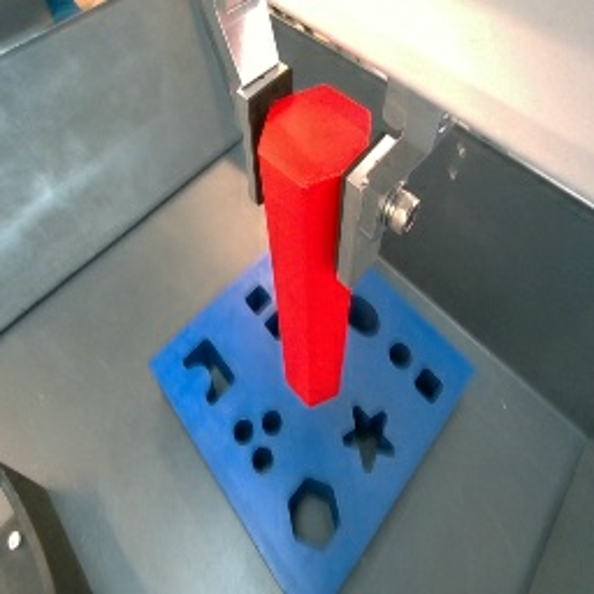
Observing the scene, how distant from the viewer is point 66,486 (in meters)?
0.354

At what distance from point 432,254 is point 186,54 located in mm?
401

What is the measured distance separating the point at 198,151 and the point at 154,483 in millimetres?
360

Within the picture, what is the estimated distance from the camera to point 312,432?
1.062 feet

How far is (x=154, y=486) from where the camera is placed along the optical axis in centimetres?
35.3

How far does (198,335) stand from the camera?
36.9 cm

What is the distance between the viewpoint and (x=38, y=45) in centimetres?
41.1

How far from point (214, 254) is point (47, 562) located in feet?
0.973

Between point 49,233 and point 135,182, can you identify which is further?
point 135,182

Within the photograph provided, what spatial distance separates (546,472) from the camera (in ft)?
1.161

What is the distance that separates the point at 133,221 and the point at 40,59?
6.69 inches

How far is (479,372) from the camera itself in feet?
1.313

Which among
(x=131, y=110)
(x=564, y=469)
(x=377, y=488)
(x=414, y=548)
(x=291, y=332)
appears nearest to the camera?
(x=291, y=332)

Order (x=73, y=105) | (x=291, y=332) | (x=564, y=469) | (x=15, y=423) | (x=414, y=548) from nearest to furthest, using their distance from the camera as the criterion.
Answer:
1. (x=291, y=332)
2. (x=414, y=548)
3. (x=564, y=469)
4. (x=15, y=423)
5. (x=73, y=105)

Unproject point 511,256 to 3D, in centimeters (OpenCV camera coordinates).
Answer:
(21.2, -2.9, 34.4)

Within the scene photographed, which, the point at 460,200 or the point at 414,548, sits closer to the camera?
the point at 414,548

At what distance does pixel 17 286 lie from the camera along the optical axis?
43.2 cm

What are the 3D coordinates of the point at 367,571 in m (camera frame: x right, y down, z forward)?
(0.069, 0.183, 0.319)

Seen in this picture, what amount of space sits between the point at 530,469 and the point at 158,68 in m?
0.575

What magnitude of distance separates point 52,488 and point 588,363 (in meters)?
0.522

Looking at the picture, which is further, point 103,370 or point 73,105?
point 73,105

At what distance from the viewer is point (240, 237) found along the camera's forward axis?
0.493m

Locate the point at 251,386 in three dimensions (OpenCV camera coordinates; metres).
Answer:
(-0.037, 0.064, 0.344)
